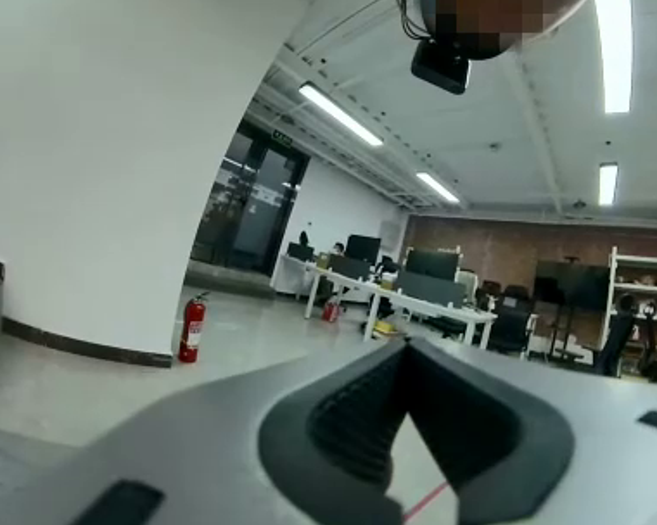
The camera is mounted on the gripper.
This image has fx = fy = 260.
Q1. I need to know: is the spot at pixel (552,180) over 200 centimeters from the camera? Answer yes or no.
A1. yes

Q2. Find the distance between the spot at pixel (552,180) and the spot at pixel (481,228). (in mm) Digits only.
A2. 2036

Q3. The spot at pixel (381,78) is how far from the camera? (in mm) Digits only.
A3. 2179

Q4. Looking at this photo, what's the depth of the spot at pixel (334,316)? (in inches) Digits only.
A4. 151.4

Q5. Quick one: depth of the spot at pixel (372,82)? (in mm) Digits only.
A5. 2291

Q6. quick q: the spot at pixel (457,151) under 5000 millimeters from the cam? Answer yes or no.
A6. yes

